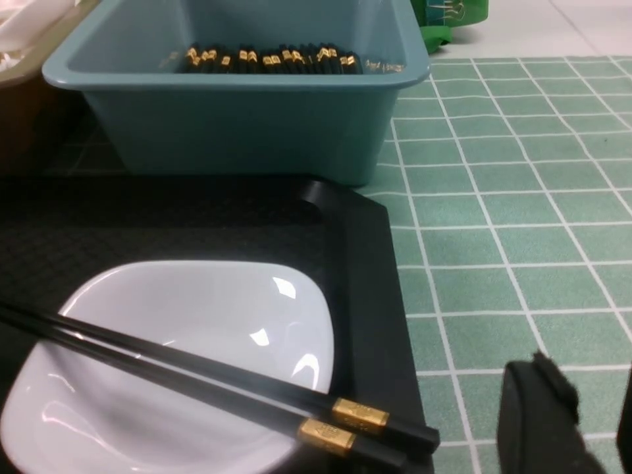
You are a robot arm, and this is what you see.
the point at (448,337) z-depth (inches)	12
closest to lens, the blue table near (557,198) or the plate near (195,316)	plate
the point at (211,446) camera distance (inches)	10
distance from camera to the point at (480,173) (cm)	44
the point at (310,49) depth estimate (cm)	60
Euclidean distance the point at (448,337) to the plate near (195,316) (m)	0.13
